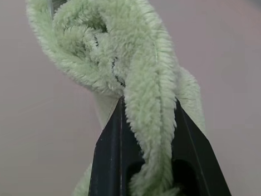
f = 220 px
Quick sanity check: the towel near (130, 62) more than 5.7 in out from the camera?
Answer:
No
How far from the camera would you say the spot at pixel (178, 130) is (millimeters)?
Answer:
66 mm
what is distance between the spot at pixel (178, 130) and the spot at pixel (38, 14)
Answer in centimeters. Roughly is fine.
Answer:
8 cm
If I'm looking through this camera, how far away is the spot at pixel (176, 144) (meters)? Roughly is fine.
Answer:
0.06 m
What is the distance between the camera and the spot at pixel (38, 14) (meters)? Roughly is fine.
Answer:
0.10 m
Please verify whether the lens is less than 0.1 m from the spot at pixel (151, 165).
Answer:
Yes
